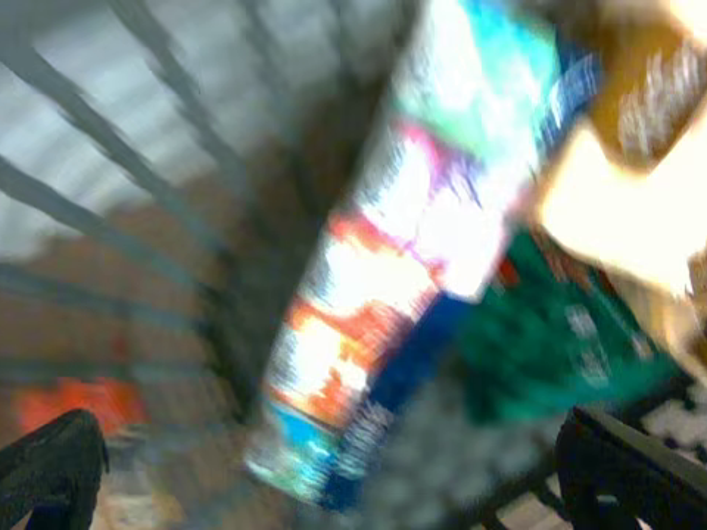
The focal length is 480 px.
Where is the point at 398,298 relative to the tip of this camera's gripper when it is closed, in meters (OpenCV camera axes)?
(0.025, -0.018, 0.133)

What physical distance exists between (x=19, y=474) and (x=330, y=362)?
0.583ft

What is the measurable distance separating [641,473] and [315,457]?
20.7cm

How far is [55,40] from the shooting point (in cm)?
13.9

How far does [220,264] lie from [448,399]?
17.8 cm

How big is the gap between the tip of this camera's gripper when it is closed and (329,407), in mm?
157

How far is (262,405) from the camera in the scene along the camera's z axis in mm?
266

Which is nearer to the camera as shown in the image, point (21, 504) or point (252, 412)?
point (21, 504)

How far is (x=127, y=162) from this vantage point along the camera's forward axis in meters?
0.193

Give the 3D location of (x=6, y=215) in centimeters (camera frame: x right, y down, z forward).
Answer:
(-12.3, -1.8, 16.5)

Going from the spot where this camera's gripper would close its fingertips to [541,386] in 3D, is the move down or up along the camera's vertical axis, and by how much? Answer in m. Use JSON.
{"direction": "down", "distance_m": 0.034}

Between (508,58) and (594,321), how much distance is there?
0.149 metres

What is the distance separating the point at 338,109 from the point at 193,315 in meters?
0.157

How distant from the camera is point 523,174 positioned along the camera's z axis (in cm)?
21.3

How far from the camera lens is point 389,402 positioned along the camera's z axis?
0.810 ft

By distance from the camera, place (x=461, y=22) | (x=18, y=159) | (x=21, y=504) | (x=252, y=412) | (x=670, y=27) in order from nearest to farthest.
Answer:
(x=21, y=504), (x=18, y=159), (x=461, y=22), (x=670, y=27), (x=252, y=412)

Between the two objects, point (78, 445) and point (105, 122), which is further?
point (105, 122)

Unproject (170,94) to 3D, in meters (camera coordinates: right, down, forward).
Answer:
(-0.070, -0.065, 0.179)

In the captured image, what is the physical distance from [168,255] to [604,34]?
0.253m

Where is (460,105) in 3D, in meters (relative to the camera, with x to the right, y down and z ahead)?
(0.046, -0.069, 0.208)

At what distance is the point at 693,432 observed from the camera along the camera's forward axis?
26.6 centimetres

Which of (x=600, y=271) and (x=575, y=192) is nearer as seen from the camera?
(x=575, y=192)

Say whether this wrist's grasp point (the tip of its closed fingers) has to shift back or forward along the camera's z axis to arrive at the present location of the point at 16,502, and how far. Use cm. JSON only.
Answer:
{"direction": "back", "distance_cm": 2.7}

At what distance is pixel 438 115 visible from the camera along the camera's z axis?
0.690ft

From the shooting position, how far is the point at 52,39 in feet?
0.454

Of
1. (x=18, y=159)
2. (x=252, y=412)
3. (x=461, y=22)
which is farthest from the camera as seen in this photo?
(x=252, y=412)

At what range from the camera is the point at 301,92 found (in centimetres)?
21.9
